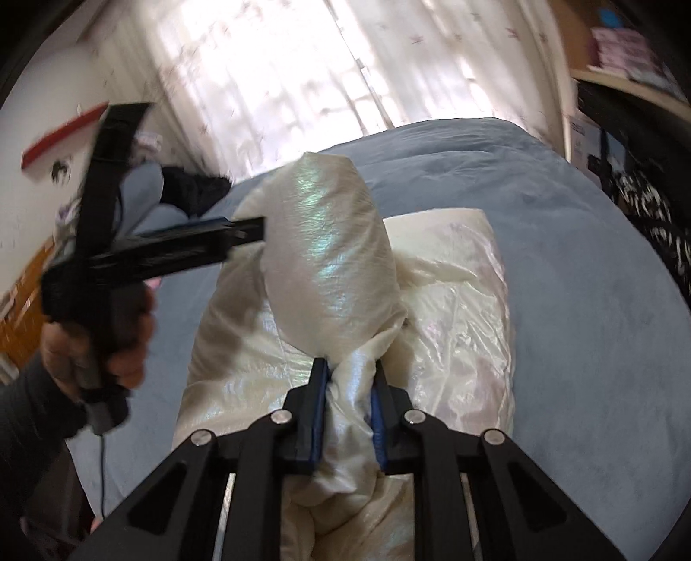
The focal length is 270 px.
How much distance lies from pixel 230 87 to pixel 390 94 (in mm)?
775

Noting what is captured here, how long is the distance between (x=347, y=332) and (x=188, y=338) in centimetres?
48.9

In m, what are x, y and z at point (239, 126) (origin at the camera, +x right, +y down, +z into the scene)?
(-0.546, -0.877, 1.074)

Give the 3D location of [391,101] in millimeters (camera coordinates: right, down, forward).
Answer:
(196, -841, 895)

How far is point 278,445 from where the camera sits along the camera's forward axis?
0.067 m

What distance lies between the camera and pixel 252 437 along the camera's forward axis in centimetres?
6.5

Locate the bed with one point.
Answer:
[583,259]

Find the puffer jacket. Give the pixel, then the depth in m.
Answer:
(454, 311), 0.152 m

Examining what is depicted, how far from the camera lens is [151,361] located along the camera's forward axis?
0.468m

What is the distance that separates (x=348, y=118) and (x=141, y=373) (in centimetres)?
124.6

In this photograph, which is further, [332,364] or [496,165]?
[496,165]

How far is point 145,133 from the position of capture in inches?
29.76

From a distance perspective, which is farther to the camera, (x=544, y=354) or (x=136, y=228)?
(x=136, y=228)

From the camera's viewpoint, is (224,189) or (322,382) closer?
(322,382)

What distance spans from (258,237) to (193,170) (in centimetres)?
156.7

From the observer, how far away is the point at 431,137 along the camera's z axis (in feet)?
2.346

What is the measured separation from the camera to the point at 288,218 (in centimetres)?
12.7

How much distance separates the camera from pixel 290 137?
1.113 metres

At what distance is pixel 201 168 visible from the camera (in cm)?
123.0
